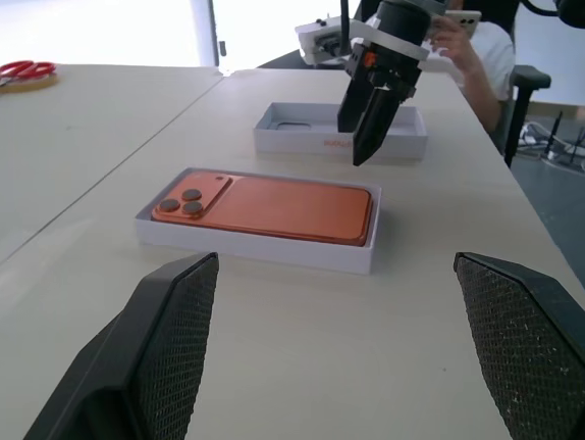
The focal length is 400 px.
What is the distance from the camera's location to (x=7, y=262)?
0.967 feet

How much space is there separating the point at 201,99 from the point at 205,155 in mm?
214

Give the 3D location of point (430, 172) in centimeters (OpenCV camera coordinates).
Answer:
(13.5, -4.7, 39.2)

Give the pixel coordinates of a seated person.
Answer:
(474, 46)

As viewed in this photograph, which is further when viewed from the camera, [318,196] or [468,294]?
[318,196]

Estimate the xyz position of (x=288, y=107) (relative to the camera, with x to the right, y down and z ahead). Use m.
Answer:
(-0.004, -0.133, 0.481)

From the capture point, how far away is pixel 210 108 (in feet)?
1.906

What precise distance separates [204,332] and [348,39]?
319mm

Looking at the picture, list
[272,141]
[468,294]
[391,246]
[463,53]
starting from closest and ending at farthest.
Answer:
1. [468,294]
2. [391,246]
3. [272,141]
4. [463,53]

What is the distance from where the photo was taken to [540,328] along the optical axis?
67 mm

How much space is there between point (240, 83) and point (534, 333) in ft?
2.260

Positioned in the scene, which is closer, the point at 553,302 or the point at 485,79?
the point at 553,302

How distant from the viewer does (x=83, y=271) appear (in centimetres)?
28.3

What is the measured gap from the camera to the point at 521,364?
0.239 feet

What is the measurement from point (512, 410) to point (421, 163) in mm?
355

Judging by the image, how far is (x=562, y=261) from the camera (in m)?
0.274

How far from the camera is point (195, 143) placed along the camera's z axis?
47.6 centimetres

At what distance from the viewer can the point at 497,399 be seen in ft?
0.266
